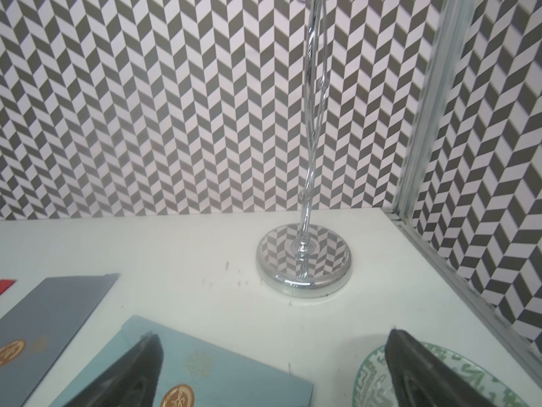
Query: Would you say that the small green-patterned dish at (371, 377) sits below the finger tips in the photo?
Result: Yes.
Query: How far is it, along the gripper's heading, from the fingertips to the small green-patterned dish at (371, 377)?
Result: Close to 2in.
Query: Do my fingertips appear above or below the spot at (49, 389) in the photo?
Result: In the photo, the fingertips are above the spot at (49, 389).
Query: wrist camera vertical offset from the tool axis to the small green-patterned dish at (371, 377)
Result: You need 5in down.
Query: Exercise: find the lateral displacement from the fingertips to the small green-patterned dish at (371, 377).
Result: 4in to the right to line up with the small green-patterned dish at (371, 377).
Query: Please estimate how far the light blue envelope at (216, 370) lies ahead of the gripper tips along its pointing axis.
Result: About 3in, forward only.
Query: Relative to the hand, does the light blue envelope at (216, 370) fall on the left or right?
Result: left
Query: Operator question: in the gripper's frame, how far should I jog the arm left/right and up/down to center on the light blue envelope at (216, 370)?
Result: The in-plane displacement from the gripper axis to the light blue envelope at (216, 370) amounts to 2in to the left and 5in down.
